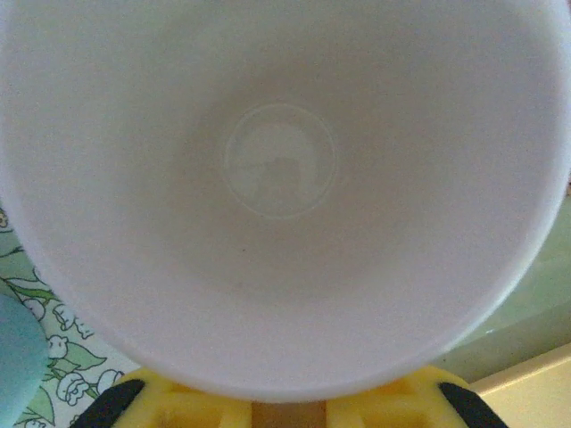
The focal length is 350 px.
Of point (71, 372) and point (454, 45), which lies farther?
point (71, 372)

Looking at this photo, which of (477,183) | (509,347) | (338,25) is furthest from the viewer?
(509,347)

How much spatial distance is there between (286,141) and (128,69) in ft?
0.253

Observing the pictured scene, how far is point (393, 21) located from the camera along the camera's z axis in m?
0.073

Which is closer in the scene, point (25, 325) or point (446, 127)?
point (446, 127)

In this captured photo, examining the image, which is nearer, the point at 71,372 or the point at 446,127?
the point at 446,127

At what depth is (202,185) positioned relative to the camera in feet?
0.369

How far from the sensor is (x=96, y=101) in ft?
0.224

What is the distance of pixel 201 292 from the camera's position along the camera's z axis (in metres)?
0.068

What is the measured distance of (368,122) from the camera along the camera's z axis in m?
0.108

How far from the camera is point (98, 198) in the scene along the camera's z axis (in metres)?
0.066

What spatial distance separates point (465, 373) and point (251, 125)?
0.489ft

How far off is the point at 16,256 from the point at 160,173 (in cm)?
12.1

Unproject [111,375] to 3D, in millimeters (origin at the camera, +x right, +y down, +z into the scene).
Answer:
(-81, 76, 163)

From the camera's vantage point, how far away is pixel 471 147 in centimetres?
6.5

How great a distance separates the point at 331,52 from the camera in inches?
3.92

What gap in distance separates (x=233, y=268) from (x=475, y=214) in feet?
0.172

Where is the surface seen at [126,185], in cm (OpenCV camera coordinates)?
(-3.4, -0.6, 7.5)

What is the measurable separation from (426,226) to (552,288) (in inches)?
5.35

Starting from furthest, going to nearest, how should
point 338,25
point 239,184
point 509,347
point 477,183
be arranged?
point 509,347 → point 239,184 → point 338,25 → point 477,183

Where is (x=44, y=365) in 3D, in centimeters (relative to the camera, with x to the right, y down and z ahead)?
(-11.2, 7.0, 16.0)

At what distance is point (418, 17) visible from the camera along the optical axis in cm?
6.7
